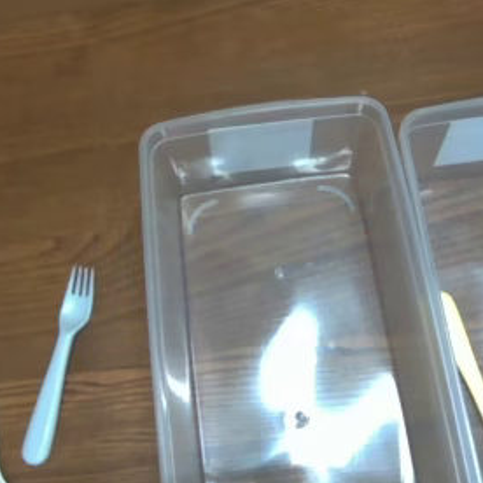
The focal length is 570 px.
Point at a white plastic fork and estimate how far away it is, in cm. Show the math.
Pixel: (76, 310)
Edge pixels: (31, 462), (88, 267)
Size in the image = √((88 − 31)² + (462 − 267)²) = 203 px
Real size ≈ 16.2 cm
Distance from the camera = focal length × real size ÷ size in the image = 570 × 16.2 ÷ 203 = 45.5 cm
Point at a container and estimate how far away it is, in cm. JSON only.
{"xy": [321, 478], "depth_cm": 43.0}
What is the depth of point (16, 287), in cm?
48.8
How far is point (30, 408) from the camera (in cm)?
45.4
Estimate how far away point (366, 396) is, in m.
0.448
